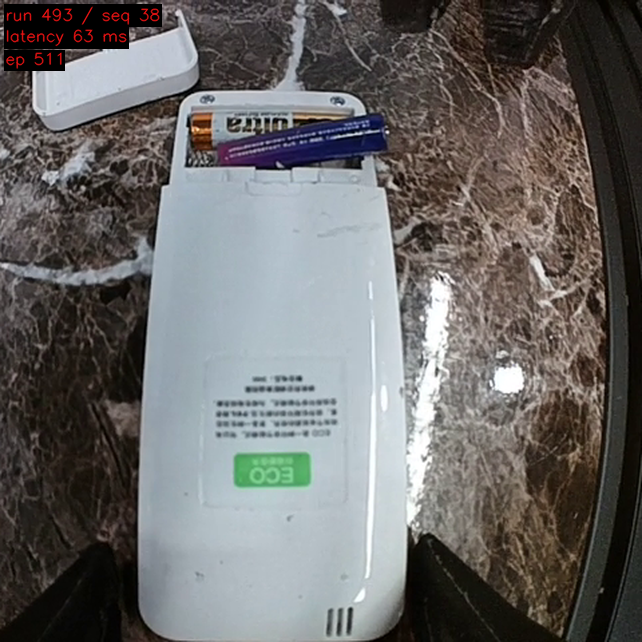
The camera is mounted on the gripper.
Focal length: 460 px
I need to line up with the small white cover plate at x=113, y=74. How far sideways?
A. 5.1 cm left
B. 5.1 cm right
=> A
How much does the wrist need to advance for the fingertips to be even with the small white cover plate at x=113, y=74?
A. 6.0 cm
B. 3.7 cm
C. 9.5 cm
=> C
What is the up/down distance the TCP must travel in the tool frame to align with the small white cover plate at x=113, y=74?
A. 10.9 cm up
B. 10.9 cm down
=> A
